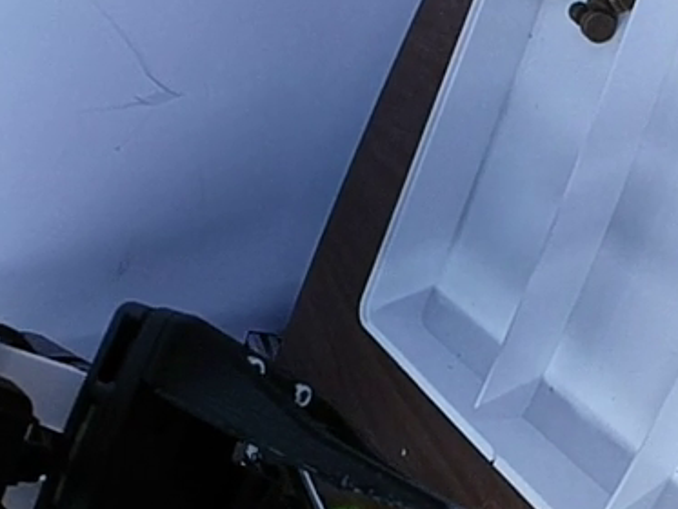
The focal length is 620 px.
Question: Is it the case that the surface at (x=657, y=295) is closer to the camera than the surface at (x=217, y=253)?
Answer: Yes

Question: Work out how much farther the surface at (x=4, y=131) lies from the camera than the surface at (x=575, y=279) does. Give it in inches.
Answer: Around 7.7 inches

Question: Looking at this photo, what's the depth of the surface at (x=586, y=420) in inches?
Answer: Around 9.3 inches

Question: What depth would a depth sensor at the camera report for the surface at (x=151, y=146) in inches?
Answer: Around 19.4 inches

Question: camera to the surface at (x=199, y=126) distance pls
Give it in inches.
Answer: Around 19.5 inches

Question: I'm wondering how far the surface at (x=586, y=420) is from the surface at (x=657, y=295). Give it in inches.
Answer: Around 2.4 inches

Question: What distance separates the surface at (x=217, y=253) from the surface at (x=199, y=126) in inches?
Answer: Around 4.8 inches

